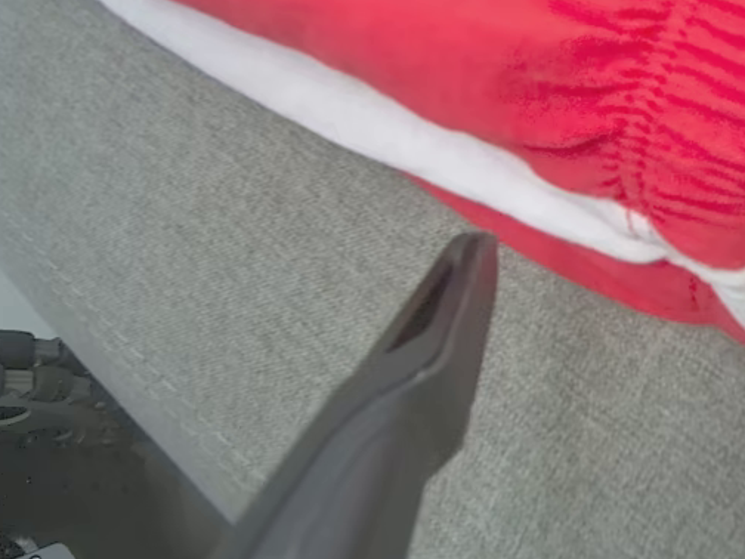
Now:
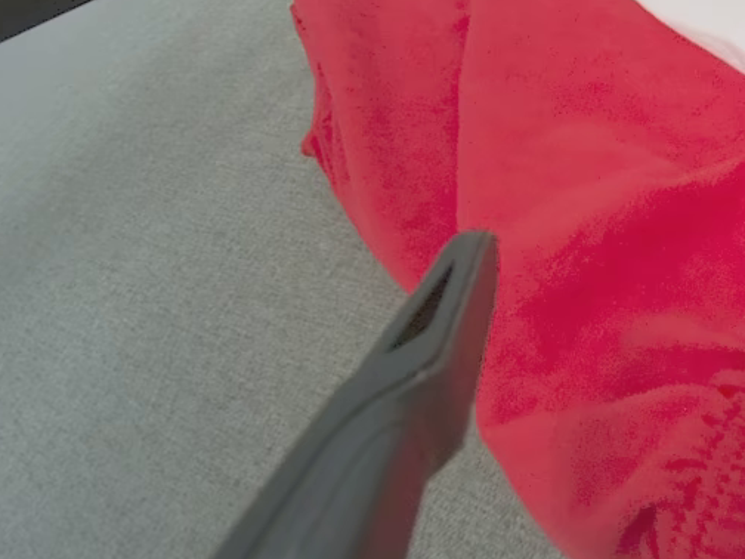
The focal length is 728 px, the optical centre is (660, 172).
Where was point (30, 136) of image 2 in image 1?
out of view
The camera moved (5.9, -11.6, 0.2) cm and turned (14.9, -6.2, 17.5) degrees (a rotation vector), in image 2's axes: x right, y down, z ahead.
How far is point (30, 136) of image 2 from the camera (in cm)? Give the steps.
In image 1: out of view, so can't triangulate
Depth by eye ≈ 38.3 cm
